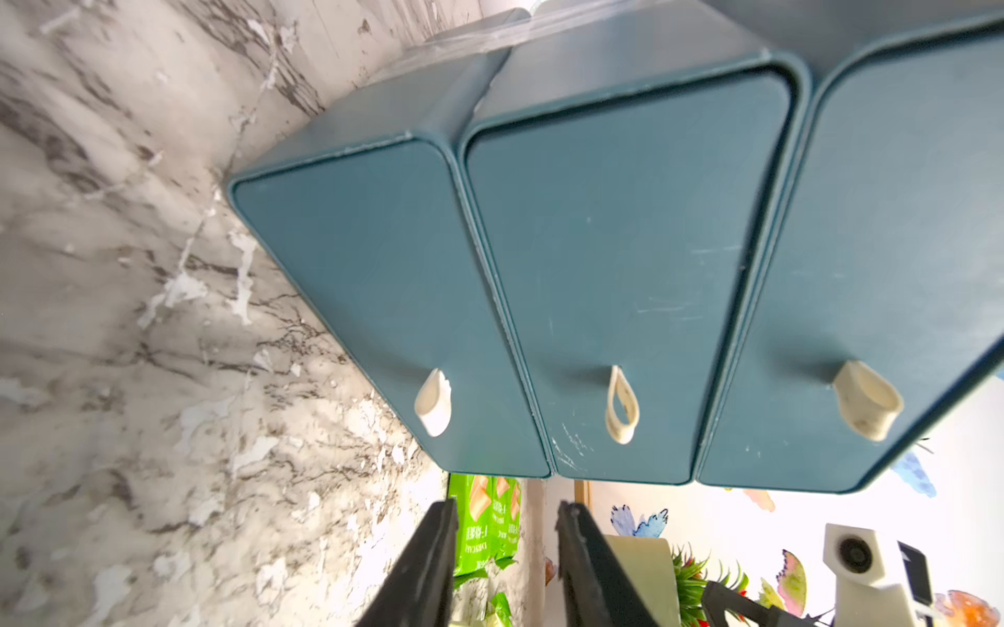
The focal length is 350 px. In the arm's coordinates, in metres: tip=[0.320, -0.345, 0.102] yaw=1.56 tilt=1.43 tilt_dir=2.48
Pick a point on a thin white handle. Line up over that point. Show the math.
Thin white handle: pixel (622, 432)
Going straight down, the gripper lands at: (255, 514)
Gap right in the image ≈ 0.029 m
Gap up in the image ≈ 0.023 m
Image right, in the arm's axes = (cos(yaw), sin(yaw)) = (cos(1.56), sin(1.56)) = (0.011, 1.000)
Image up, in the arm's axes = (-sin(yaw), cos(yaw)) = (-1.000, 0.011)
Move = gap right · image right + gap up · image up = 0.029 · (0.011, 1.000) + 0.023 · (-1.000, 0.011) = (-0.023, 0.029) m
New position = tip + move = (0.320, -0.345) + (-0.023, 0.029) = (0.297, -0.316) m
Length of the move = √((-0.023)² + 0.029²) = 0.037 m
Lined up to begin with (within 0.02 m)? 0.037 ≥ 0.02, so no
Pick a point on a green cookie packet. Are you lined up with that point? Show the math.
Green cookie packet: pixel (468, 486)
Going straight down, the gripper lands at: (255, 514)
Gap right in the image ≈ 0.143 m
Gap up in the image ≈ 0.010 m
Image right, in the arm's axes = (cos(yaw), sin(yaw)) = (cos(1.56), sin(1.56)) = (0.011, 1.000)
Image up, in the arm's axes = (-sin(yaw), cos(yaw)) = (-1.000, 0.011)
Move = gap right · image right + gap up · image up = 0.143 · (0.011, 1.000) + 0.010 · (-1.000, 0.011) = (-0.008, 0.143) m
New position = tip + move = (0.320, -0.345) + (-0.008, 0.143) = (0.312, -0.202) m
Length of the move = √((-0.008)² + 0.143²) = 0.143 m
Lined up (within 0.02 m)? 0.143 ≥ 0.02, so no
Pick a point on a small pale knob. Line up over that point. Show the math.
Small pale knob: pixel (869, 401)
Going straight down, the gripper lands at: (255, 514)
Gap right in the image ≈ 0.021 m
Gap up in the image ≈ 0.028 m
Image right, in the arm's axes = (cos(yaw), sin(yaw)) = (cos(1.56), sin(1.56)) = (0.011, 1.000)
Image up, in the arm's axes = (-sin(yaw), cos(yaw)) = (-1.000, 0.011)
Move = gap right · image right + gap up · image up = 0.021 · (0.011, 1.000) + 0.028 · (-1.000, 0.011) = (-0.028, 0.021) m
New position = tip + move = (0.320, -0.345) + (-0.028, 0.021) = (0.292, -0.324) m
Length of the move = √((-0.028)² + 0.021²) = 0.035 m
Lined up to begin with (within 0.02 m)? 0.035 ≥ 0.02, so no
